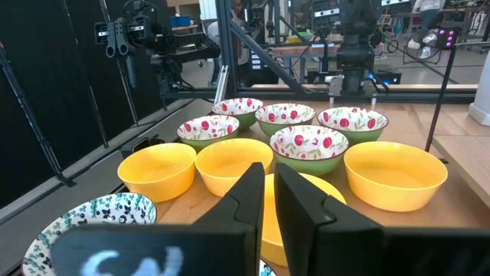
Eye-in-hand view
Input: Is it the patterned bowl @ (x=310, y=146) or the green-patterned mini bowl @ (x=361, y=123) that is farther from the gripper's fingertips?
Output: The green-patterned mini bowl.
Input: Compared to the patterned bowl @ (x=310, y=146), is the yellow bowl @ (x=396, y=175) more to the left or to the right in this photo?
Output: Right.
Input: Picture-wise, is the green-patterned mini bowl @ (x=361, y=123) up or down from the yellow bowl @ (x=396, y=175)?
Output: Up.
